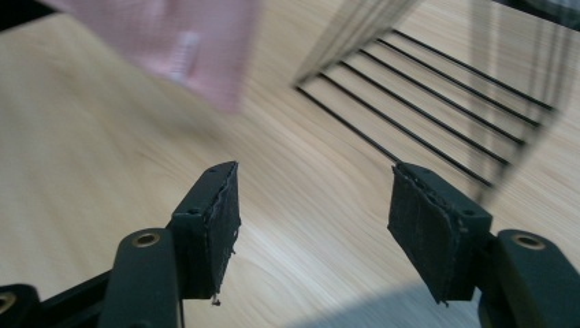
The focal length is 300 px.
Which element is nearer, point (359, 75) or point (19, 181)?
point (19, 181)

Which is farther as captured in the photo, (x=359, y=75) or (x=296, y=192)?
(x=359, y=75)

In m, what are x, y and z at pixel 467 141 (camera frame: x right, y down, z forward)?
(0.154, -0.019, 0.256)

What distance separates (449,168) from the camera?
0.786 feet

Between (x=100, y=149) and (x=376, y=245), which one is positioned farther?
(x=100, y=149)

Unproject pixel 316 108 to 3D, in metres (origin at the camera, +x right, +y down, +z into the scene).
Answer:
(0.025, -0.052, 0.279)

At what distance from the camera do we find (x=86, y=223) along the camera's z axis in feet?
0.69

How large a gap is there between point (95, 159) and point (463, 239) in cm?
26.8

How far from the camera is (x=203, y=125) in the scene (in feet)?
0.88

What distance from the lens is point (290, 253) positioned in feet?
0.66

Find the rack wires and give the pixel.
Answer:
(438, 123)

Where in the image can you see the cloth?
(185, 47)

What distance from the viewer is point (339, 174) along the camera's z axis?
0.24 meters

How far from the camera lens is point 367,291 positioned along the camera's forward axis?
0.18 meters

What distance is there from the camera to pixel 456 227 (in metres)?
0.07

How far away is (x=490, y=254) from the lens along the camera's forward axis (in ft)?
0.22

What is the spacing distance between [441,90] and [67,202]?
0.34m

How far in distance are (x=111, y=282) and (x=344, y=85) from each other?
0.913 feet

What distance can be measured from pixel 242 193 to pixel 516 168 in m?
0.22
